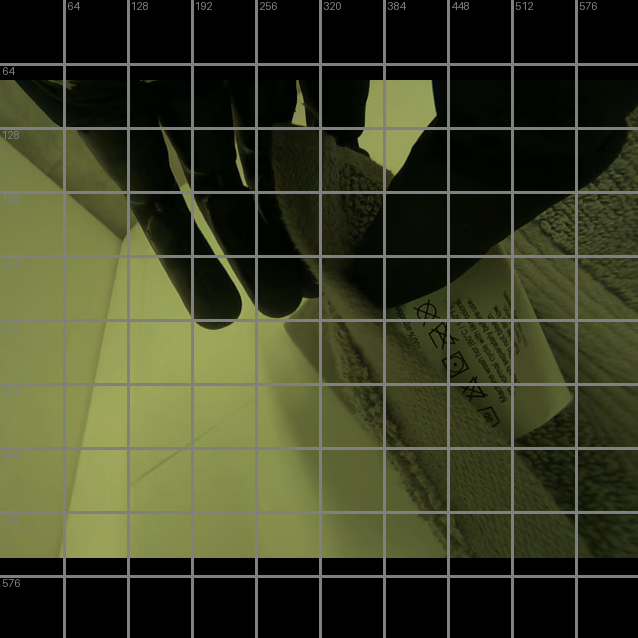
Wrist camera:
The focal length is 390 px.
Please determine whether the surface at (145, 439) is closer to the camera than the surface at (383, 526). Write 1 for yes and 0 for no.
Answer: 0
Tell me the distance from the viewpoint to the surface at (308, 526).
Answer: about 18.1 centimeters
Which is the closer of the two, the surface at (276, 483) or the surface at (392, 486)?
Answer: the surface at (392, 486)
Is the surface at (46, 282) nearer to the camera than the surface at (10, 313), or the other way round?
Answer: the surface at (10, 313)
